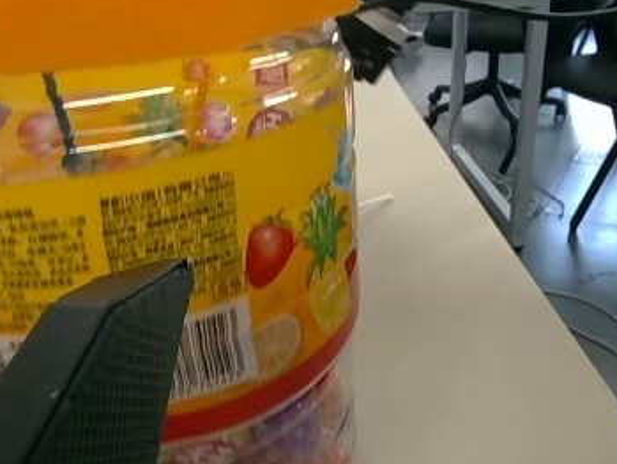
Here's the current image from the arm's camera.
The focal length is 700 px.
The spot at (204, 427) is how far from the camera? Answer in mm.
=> Approximately 174 mm.
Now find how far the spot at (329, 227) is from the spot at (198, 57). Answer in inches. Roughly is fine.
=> Approximately 2 in.
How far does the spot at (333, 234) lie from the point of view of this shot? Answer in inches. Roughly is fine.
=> Approximately 7 in.
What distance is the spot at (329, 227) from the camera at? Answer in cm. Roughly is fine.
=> Approximately 18 cm.
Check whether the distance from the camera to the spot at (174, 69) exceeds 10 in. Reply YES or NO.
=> NO.
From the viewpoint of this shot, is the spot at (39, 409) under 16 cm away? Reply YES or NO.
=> YES.
